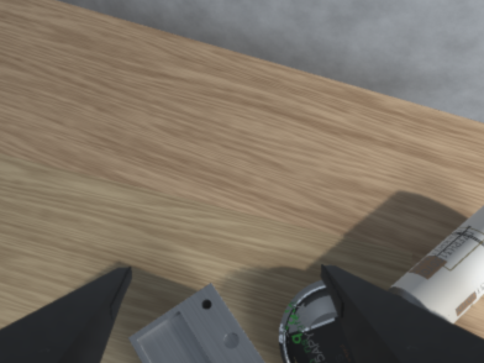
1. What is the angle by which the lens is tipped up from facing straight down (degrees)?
27
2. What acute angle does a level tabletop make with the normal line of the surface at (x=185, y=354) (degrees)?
90
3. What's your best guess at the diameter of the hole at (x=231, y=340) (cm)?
1.2
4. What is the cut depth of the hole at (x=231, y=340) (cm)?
0.5
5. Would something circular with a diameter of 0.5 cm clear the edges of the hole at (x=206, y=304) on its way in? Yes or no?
Yes
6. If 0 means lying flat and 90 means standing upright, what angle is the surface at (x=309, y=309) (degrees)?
42
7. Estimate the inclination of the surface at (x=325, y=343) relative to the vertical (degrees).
90
